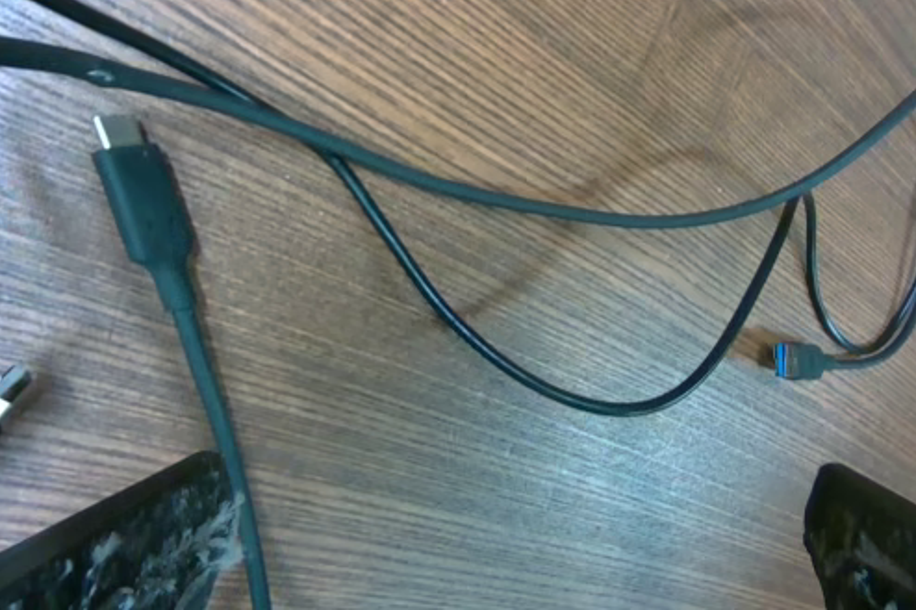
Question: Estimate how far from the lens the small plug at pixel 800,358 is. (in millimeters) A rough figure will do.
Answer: 233 mm

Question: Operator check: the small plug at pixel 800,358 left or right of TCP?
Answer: Right

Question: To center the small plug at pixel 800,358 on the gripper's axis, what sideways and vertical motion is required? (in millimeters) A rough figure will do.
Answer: Right 106 mm, down 59 mm

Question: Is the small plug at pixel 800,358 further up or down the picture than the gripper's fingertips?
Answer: Up

